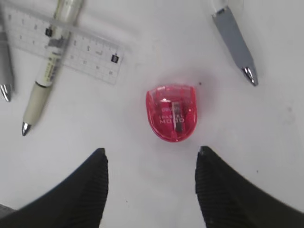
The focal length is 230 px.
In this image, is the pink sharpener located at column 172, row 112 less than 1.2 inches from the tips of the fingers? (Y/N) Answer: N.
